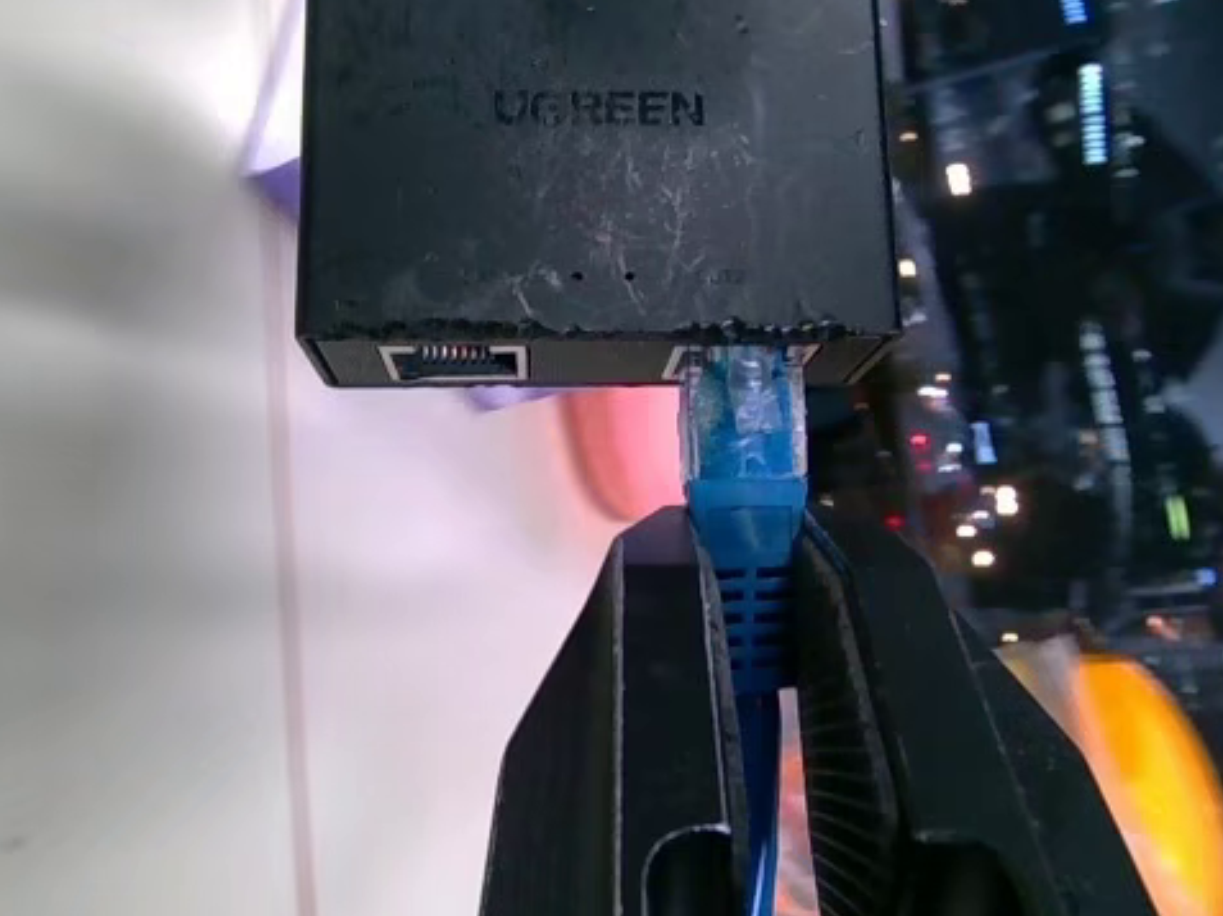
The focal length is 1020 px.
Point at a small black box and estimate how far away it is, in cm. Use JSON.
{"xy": [596, 124], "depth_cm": 9.4}
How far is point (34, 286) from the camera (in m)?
0.212
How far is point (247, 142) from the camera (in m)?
0.285
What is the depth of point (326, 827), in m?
0.268
